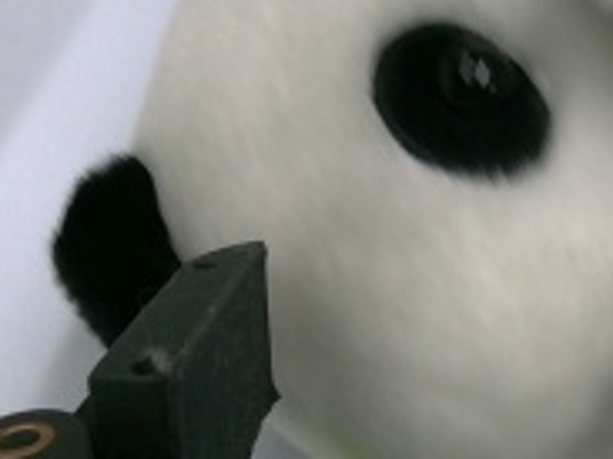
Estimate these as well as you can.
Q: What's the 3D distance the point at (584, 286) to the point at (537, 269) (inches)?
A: 0.3 in
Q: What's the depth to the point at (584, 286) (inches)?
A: 3.8 in
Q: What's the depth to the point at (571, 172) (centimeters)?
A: 9.8 cm
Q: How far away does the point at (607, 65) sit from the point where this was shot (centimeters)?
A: 9.7 cm
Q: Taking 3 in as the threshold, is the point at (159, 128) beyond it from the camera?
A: yes
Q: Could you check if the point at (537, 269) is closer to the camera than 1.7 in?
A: no
